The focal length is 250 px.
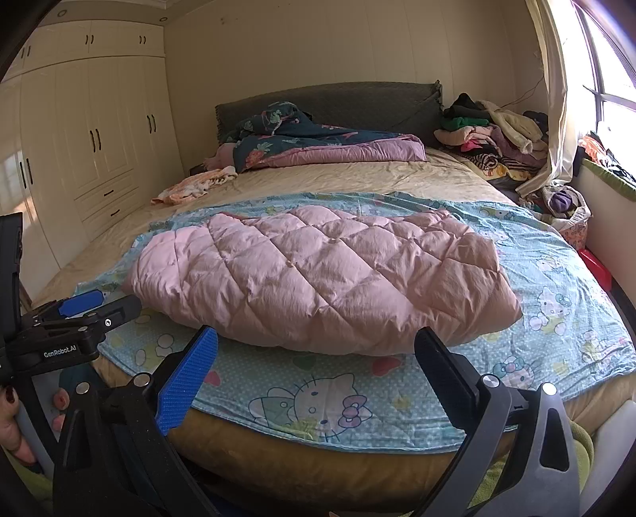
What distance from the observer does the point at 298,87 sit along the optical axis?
74.51 inches

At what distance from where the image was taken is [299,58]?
68.30 inches

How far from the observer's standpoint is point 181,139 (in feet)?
7.635

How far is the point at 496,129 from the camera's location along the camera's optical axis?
118.8 centimetres

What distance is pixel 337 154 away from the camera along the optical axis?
1.308m

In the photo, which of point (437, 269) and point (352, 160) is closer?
point (437, 269)

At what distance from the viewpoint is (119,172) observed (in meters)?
1.636

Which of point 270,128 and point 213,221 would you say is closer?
point 213,221

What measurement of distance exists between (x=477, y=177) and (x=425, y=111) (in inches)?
46.76

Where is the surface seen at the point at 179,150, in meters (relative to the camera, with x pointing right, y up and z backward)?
(-1.665, 1.347, -2.405)

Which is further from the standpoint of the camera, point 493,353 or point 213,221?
point 213,221

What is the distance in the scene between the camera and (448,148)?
61.81 inches

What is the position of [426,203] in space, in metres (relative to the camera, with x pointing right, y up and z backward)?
(0.324, 0.172, -0.654)

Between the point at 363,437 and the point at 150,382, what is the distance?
0.221m

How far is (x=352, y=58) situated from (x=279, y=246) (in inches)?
92.06

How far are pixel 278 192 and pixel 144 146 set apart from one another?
6.968ft

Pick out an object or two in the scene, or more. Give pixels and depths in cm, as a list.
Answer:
- grey headboard (330, 103): 180.3 cm

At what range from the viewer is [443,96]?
1694 mm
